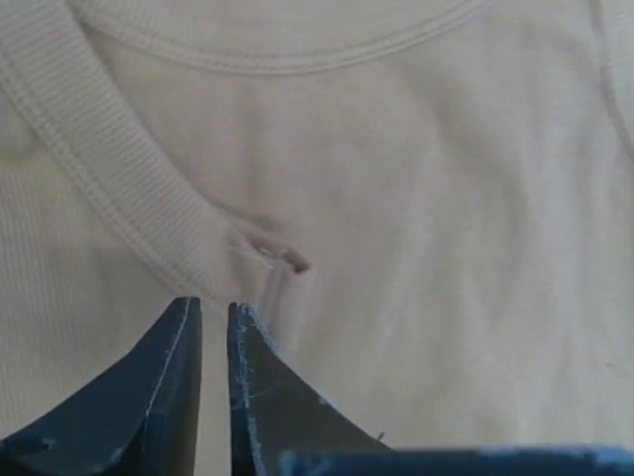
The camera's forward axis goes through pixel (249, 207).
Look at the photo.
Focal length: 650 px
I'm trying to figure out where the neckline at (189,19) is compared to the tips of the gripper fingers. Can you give me x, y, z in cm? The axes follow the camera: x forward, y left, z up.
(3.1, 0.8, 7.6)
